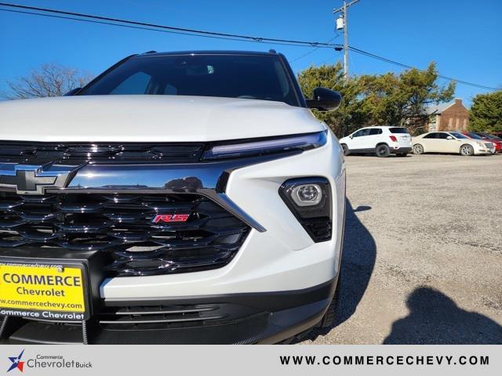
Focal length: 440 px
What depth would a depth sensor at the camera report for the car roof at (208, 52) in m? 2.93
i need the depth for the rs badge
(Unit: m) 1.51
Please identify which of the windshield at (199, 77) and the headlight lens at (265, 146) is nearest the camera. headlight lens
